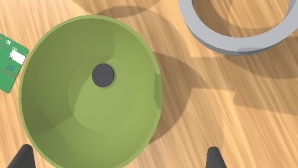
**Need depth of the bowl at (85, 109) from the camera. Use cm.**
Close to 24.4 cm.

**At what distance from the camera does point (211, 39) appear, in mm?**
About 196 mm from the camera.

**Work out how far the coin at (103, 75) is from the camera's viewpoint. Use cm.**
Estimated at 23.8 cm.

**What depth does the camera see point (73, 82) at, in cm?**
24.8 cm from the camera.

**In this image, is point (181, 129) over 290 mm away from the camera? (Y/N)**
N.

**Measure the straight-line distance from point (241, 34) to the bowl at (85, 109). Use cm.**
Just about 15.6 cm.

